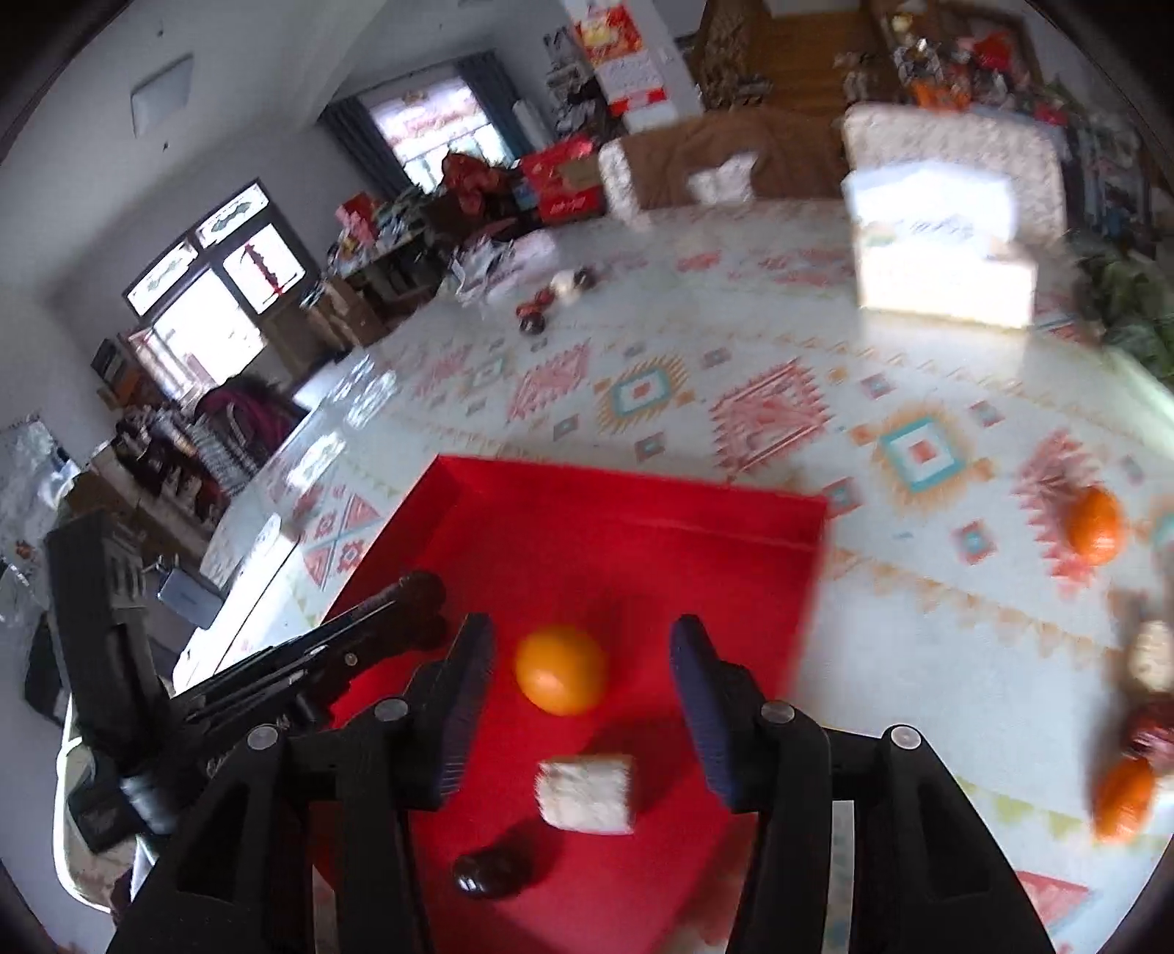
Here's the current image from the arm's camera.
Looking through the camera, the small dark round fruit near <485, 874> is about 12 cm away.
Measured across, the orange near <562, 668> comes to 4 cm.
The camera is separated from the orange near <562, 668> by 16 cm.
